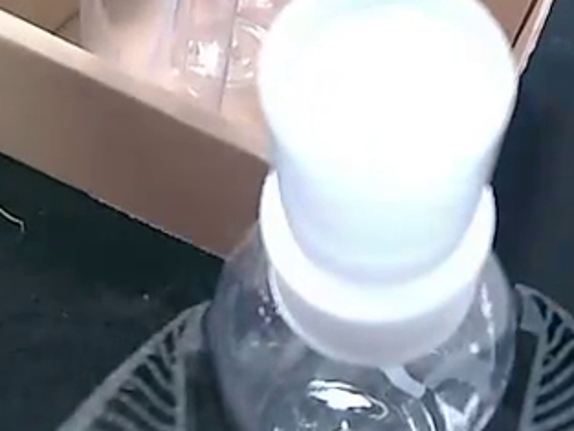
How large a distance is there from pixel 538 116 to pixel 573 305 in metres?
0.083

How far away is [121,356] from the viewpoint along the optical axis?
228mm

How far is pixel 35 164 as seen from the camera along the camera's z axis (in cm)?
25.7

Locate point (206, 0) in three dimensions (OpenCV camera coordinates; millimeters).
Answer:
(-22, -60, 233)

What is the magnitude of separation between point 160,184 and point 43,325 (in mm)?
48

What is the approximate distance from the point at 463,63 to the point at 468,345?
46 millimetres

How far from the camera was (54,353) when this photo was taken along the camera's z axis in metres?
0.226

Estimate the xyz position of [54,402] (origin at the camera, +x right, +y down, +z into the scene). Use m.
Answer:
(-0.057, 0.046, 0.219)

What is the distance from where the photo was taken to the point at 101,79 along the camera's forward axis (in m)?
0.219

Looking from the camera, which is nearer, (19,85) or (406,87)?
(406,87)

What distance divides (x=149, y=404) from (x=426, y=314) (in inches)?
1.42

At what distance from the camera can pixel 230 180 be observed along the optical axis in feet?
0.735

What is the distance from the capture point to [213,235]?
0.245m

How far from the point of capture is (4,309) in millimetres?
232

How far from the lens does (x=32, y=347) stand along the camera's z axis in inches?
8.93

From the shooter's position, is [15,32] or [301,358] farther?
[15,32]

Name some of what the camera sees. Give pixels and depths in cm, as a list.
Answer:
- box [70,96]: 22.7 cm

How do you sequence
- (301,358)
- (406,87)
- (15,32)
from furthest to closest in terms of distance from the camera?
(15,32) → (301,358) → (406,87)
